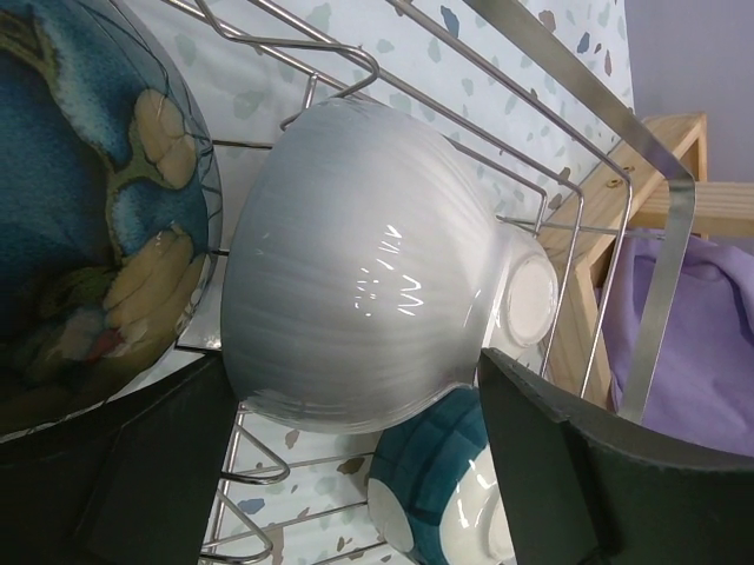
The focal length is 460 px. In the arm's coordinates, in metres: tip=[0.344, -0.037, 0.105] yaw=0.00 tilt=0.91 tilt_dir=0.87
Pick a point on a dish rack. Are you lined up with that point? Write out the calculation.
Dish rack: at (543, 46)
Where the gripper would land if lowered straight down: (359, 361)
Error right in the image ≈ 0.060 m
Error up in the image ≈ 0.102 m
Image right, in the arm's axes = (cos(yaw), sin(yaw)) = (cos(0.00), sin(0.00)) = (1.000, 0.000)
Image up, in the arm's axes = (-sin(yaw), cos(yaw)) = (0.000, 1.000)
Move = error right × image right + error up × image up = 0.060 × (1.000, 0.000) + 0.102 × (0.000, 1.000) = (0.060, 0.102) m
New position = tip + move = (0.344, -0.037) + (0.060, 0.102) = (0.404, 0.065) m
Distance to move = √(0.060² + 0.102²) = 0.118 m
Lined up (within 0.02 m)? 0.118 ≥ 0.02, so no
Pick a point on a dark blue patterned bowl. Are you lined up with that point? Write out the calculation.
Dark blue patterned bowl: at (111, 220)
Where the gripper would land if lowered straight down: (359, 361)
Error right in the image ≈ -0.070 m
Error up in the image ≈ 0.049 m
Image right, in the arm's axes = (cos(yaw), sin(yaw)) = (cos(0.00), sin(0.00)) = (1.000, 0.000)
Image up, in the arm's axes = (-sin(yaw), cos(yaw)) = (0.000, 1.000)
Move = error right × image right + error up × image up = -0.070 × (1.000, 0.000) + 0.049 × (0.000, 1.000) = (-0.070, 0.049) m
New position = tip + move = (0.344, -0.037) + (-0.070, 0.049) = (0.274, 0.012) m
Distance to move = √((-0.070)² + 0.049²) = 0.085 m
Lined up (within 0.02 m)? 0.085 ≥ 0.02, so no
